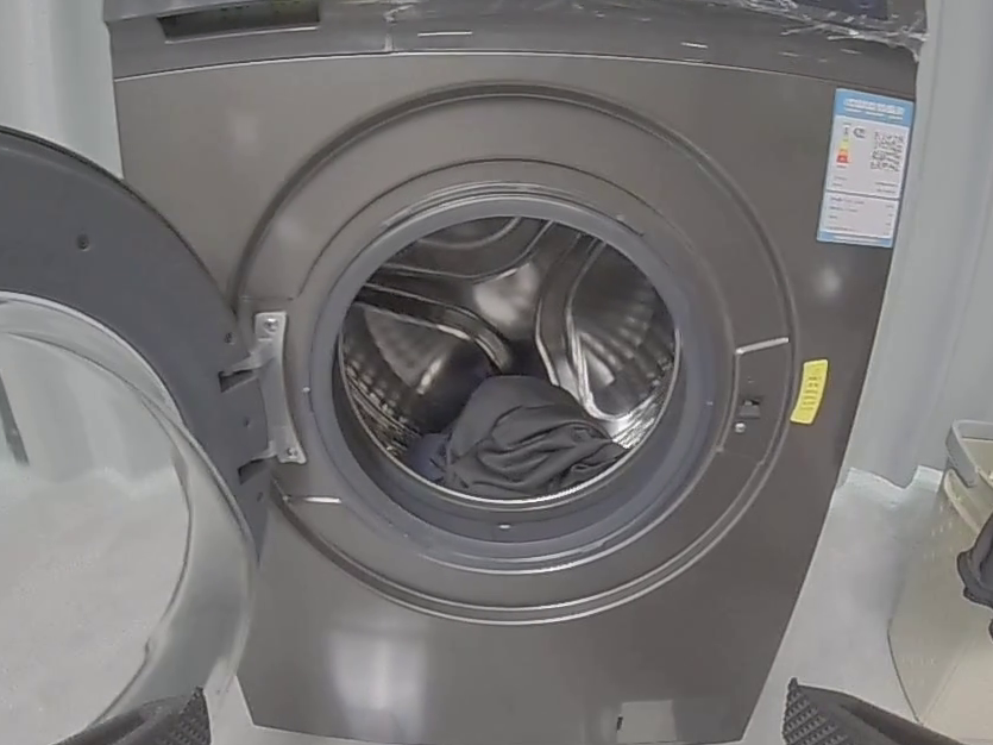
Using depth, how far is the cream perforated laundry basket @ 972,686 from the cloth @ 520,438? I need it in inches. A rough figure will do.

About 26 inches apart.

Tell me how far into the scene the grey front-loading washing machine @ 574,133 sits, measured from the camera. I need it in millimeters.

Somewhere near 406 millimeters.

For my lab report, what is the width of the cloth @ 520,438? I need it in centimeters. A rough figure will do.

Just about 15 centimeters.

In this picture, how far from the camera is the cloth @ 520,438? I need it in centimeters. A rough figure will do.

65 centimeters, roughly.

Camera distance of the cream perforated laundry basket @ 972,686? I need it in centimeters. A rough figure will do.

59 centimeters, roughly.

